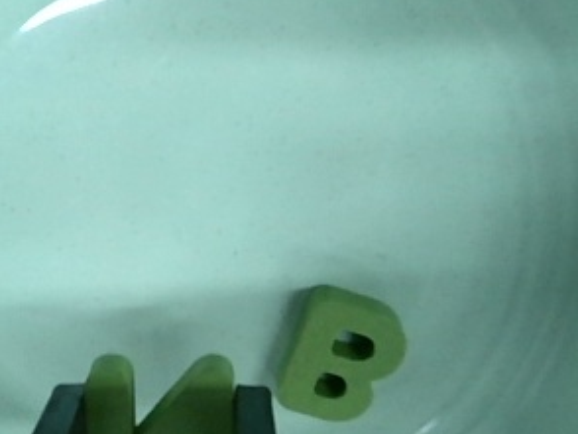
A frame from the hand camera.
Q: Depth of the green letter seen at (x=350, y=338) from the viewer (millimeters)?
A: 182
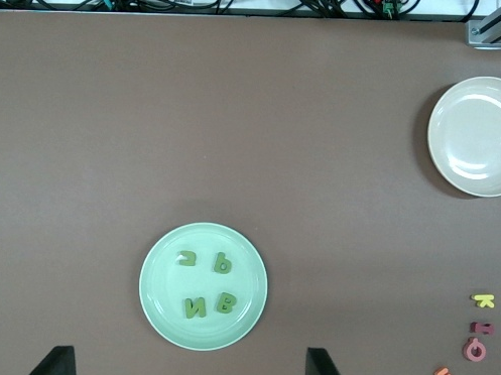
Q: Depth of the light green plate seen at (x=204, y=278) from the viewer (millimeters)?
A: 631
